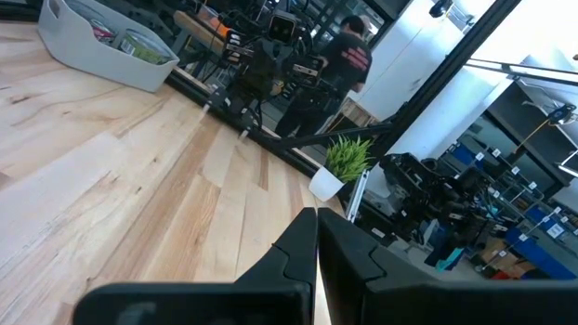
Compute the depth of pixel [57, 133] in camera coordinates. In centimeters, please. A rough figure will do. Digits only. 34
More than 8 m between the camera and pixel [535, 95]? No.
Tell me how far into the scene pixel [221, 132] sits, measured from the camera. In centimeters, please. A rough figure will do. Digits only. 67
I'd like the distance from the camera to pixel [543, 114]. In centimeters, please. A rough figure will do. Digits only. 461
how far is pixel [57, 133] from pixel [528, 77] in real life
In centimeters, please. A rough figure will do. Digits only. 404
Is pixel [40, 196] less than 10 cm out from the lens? No.
